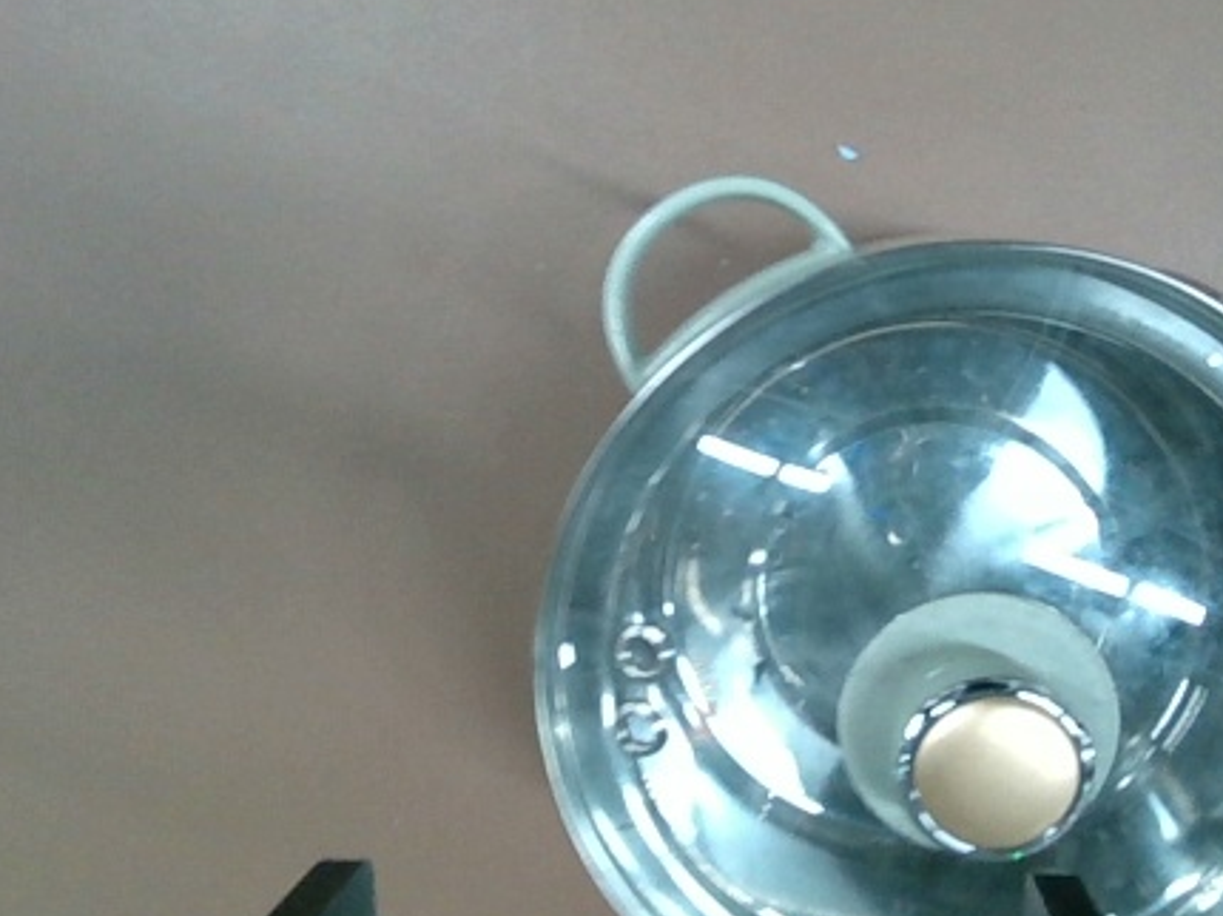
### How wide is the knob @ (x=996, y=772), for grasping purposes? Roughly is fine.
4 centimetres

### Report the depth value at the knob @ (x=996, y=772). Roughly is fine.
24 centimetres

